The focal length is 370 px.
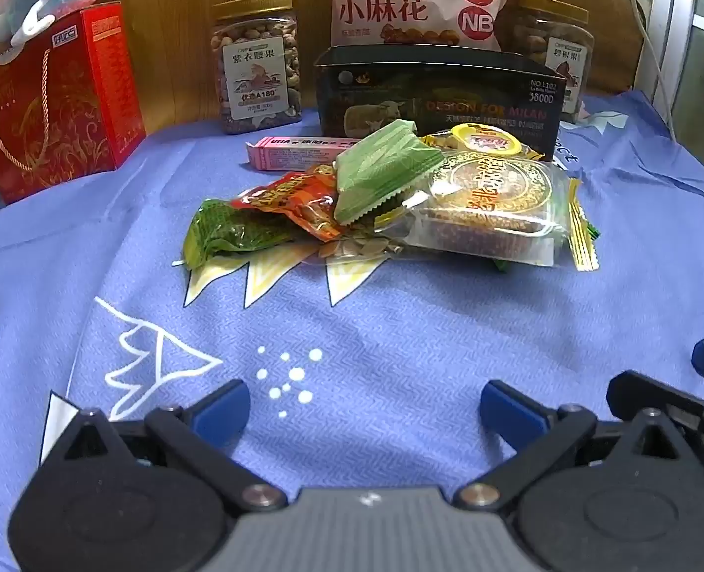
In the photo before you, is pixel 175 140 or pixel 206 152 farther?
pixel 175 140

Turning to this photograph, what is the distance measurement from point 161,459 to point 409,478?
8.5 centimetres

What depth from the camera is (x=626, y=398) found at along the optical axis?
0.351 ft

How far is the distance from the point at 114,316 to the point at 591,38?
1.791 feet

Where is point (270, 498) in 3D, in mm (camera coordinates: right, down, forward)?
(-15, 38, 58)

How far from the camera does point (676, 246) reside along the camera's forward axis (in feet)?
0.69

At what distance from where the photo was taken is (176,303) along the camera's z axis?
0.18 metres

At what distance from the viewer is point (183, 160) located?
1.027ft

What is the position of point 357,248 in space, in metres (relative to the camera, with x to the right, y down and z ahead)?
(0.003, -0.020, 0.203)

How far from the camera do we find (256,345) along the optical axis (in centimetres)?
16.5

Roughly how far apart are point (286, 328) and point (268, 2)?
0.34 meters

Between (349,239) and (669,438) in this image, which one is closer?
(669,438)

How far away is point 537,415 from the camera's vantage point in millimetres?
94

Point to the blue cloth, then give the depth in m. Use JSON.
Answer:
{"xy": [409, 334], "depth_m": 0.165}

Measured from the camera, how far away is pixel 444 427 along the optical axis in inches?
5.26

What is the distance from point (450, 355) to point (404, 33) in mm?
354

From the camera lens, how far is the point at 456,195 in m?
0.18

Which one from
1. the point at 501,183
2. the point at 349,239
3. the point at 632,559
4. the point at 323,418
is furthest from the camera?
the point at 349,239
